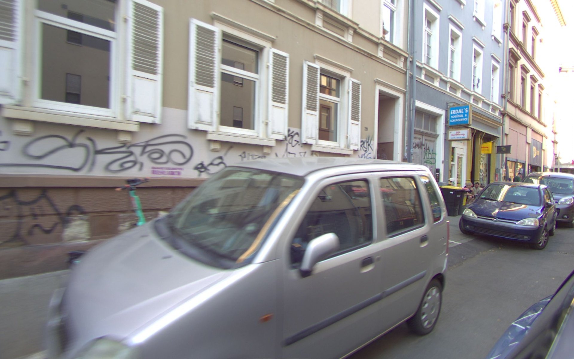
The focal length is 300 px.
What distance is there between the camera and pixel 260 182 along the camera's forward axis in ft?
6.92

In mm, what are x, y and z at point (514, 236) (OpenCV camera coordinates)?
(5113, 1280, 6562)

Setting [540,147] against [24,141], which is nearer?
[24,141]

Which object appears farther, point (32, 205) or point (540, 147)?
point (540, 147)

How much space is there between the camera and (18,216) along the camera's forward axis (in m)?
3.74

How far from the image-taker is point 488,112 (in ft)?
48.6

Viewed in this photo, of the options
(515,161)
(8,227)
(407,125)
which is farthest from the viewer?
(515,161)

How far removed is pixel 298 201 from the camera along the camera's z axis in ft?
10.5

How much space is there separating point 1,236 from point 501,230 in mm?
8969

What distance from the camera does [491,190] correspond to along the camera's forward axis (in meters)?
7.87

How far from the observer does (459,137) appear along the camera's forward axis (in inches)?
447

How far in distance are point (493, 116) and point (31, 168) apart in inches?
685

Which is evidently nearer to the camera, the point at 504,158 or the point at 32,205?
the point at 32,205

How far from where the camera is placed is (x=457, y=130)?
37.5 feet

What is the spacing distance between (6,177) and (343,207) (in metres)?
4.26

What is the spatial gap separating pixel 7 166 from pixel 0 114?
2.05 feet

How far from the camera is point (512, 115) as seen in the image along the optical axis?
57.4 feet

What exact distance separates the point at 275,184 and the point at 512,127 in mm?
20700

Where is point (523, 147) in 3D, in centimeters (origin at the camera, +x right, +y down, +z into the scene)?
(1548, -174, 1915)

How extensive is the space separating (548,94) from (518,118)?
1016 cm

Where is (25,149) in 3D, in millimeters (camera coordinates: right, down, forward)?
(-3300, -323, 3800)

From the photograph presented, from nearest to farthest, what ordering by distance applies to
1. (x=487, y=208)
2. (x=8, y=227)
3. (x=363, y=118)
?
(x=8, y=227) < (x=487, y=208) < (x=363, y=118)

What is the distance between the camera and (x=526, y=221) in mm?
6557
